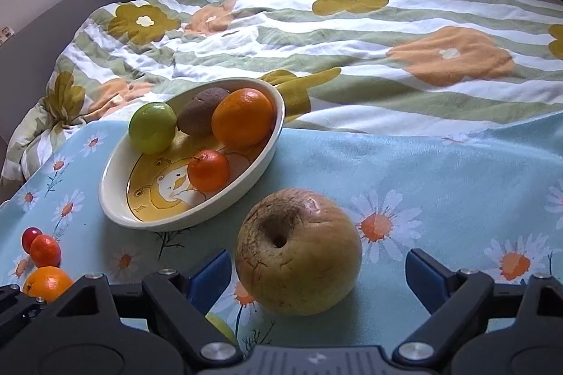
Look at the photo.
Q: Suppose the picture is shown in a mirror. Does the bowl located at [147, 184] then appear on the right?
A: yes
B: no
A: A
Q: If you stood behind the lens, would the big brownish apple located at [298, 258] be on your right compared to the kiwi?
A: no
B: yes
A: B
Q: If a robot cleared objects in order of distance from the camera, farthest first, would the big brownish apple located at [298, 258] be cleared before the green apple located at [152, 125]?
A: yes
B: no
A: B
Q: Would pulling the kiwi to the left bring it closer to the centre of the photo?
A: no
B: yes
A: A
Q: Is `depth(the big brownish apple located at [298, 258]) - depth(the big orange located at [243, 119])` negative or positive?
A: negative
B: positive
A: A
